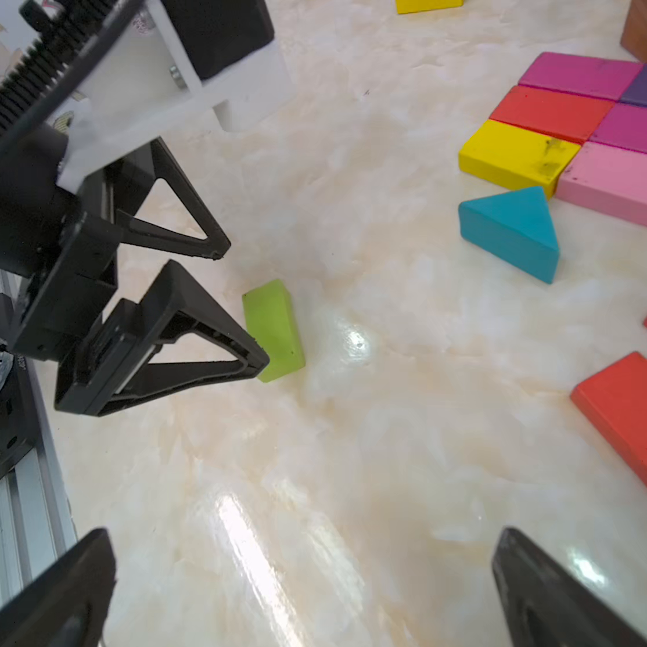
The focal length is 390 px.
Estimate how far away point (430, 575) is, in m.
0.17
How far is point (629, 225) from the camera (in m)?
0.21
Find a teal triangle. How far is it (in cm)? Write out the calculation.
Pixel: (518, 209)
Edges: (509, 227), (529, 187)
Apparent span = √((529 − 509)² + (227 − 187)²) = 45 px
Physical span ≈ 2.4 cm
Depth = focal length × physical span ÷ apparent span = 390 × 2.4 ÷ 45 = 20.8 cm
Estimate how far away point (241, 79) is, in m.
0.13
